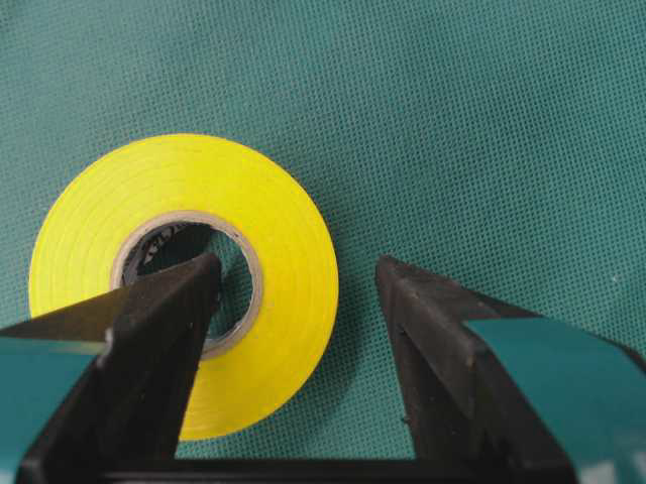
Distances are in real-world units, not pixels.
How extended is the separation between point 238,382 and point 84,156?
0.074 metres

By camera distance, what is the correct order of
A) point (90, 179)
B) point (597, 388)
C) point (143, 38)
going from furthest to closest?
point (143, 38), point (90, 179), point (597, 388)

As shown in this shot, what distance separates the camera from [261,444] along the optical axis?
0.177 meters

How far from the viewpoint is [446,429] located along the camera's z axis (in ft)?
0.385

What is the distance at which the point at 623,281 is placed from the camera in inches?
7.30

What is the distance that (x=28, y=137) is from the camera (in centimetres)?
17.4

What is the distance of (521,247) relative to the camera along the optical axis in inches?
7.23

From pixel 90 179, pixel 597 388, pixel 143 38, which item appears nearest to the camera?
pixel 597 388

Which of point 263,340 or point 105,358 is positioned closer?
point 105,358

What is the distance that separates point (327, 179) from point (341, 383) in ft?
0.183

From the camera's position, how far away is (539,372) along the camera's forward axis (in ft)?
0.272

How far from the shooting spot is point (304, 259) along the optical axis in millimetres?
161

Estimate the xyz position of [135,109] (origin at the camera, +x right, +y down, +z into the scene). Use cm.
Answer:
(-4.9, -3.8, 17.6)

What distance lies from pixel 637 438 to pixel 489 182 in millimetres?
113

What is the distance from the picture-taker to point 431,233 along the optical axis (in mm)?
182

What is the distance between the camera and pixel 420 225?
0.182 metres

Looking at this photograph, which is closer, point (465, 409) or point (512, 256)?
point (465, 409)

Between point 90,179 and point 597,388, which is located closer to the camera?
point 597,388

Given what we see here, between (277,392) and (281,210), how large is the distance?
0.145 ft

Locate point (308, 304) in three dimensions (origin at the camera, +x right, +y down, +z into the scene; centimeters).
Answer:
(-0.3, 1.3, 16.0)

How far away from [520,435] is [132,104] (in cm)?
13.8

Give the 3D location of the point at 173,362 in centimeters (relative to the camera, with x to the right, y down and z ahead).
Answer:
(-2.8, 2.2, 12.8)

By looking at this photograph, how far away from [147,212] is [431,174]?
0.254 feet
